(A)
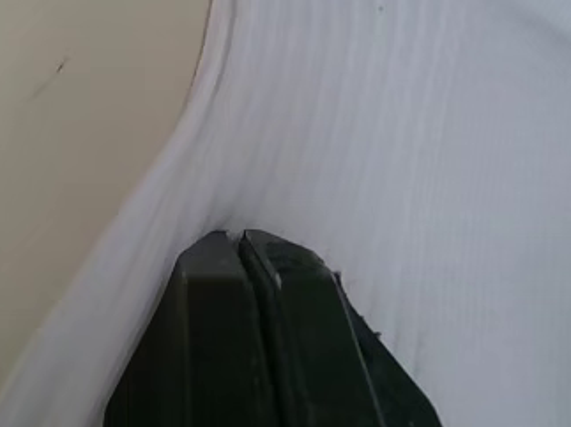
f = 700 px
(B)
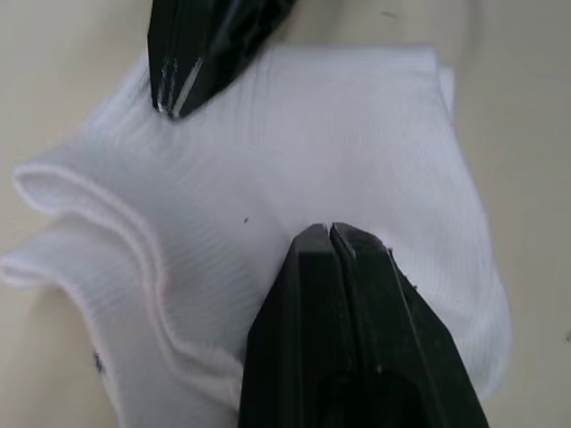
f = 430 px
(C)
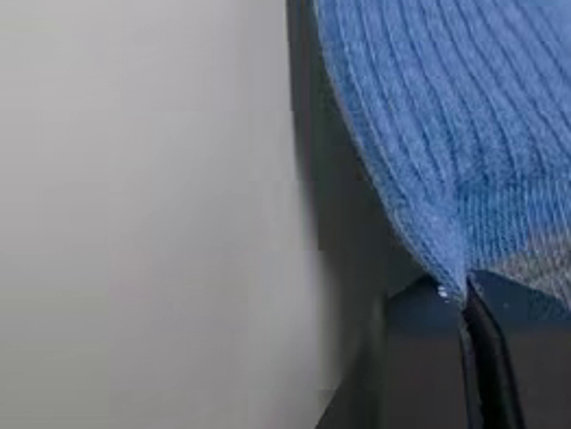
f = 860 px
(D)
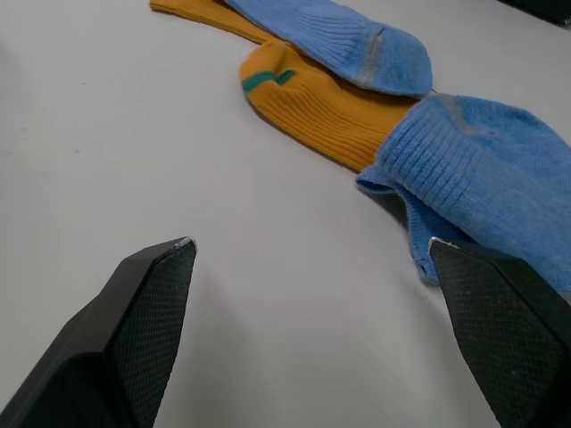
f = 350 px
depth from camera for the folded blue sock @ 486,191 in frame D 13 cm
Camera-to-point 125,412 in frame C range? 10 cm
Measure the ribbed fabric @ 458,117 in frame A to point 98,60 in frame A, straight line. 6 cm
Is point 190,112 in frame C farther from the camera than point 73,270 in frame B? yes
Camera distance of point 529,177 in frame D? 15 cm
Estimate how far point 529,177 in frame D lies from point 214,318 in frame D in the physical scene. 15 cm
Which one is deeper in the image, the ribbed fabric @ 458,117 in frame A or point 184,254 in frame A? the ribbed fabric @ 458,117 in frame A
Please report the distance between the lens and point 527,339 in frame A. 10 cm
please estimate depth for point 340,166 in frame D 17 cm
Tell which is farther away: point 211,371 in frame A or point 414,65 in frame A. point 414,65 in frame A
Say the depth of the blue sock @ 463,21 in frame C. 12 cm
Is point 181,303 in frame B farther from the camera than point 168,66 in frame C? no
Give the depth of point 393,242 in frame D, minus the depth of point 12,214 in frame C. 4 cm
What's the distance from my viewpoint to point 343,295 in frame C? 12 cm
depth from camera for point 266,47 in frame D 21 cm
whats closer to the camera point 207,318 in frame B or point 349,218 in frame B point 207,318 in frame B
